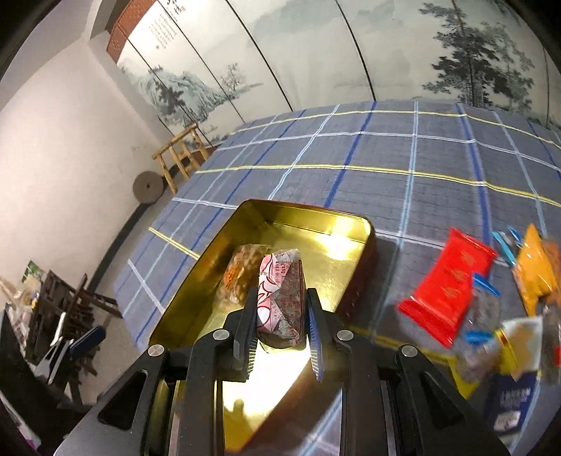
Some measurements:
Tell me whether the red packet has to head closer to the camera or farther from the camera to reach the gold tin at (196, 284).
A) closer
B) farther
B) farther

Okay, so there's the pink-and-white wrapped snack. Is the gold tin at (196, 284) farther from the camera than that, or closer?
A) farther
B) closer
A) farther

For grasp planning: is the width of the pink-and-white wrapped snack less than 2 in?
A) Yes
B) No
A) Yes

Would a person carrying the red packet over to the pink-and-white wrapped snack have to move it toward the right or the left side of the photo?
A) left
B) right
A) left

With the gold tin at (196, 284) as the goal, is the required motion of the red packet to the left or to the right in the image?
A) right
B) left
B) left

